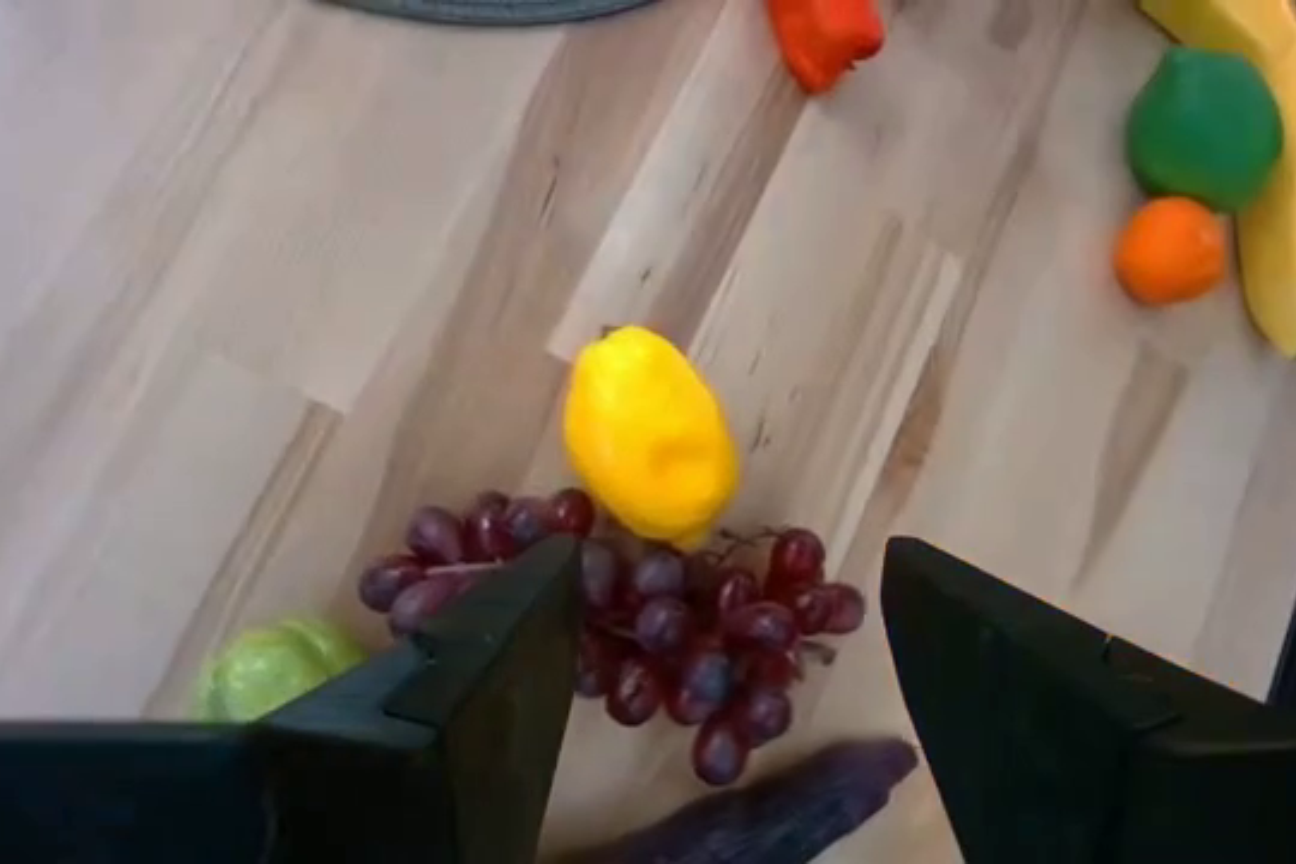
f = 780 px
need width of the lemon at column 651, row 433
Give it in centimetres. 6.4
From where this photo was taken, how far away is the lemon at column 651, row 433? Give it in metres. 0.223
